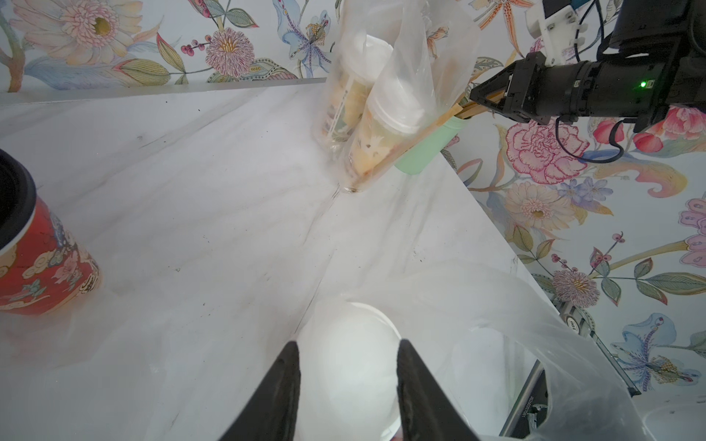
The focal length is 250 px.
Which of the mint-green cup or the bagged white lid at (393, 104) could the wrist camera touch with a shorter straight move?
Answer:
the bagged white lid
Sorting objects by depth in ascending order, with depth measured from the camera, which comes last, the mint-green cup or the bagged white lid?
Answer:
the mint-green cup
